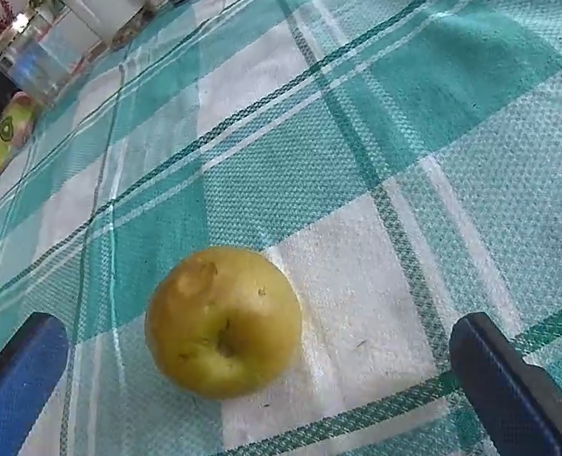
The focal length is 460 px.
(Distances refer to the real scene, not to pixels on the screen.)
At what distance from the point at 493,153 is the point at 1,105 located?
141.67 inches

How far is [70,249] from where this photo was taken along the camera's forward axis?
284 mm

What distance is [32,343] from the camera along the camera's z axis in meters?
0.091

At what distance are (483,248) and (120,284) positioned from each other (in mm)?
179

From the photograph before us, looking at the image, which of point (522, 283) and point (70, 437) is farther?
point (70, 437)

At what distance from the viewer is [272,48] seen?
0.885 ft

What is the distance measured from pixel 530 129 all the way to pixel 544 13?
0.068 meters

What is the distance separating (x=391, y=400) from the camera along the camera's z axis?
122 mm

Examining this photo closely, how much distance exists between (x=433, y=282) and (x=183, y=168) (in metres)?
0.164

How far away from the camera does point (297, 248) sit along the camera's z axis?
0.571 ft

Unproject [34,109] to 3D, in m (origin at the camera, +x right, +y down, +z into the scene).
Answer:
(-0.345, -0.161, 0.554)

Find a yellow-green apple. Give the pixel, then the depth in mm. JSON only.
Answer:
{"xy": [222, 321], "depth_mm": 123}

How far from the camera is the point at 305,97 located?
0.733ft

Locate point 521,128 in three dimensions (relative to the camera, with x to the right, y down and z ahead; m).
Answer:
(0.085, -0.033, 0.140)

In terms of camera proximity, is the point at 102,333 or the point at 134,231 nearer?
the point at 102,333

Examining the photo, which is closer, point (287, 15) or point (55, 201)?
point (287, 15)

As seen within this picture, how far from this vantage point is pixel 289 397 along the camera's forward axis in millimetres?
141

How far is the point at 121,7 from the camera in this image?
464 millimetres
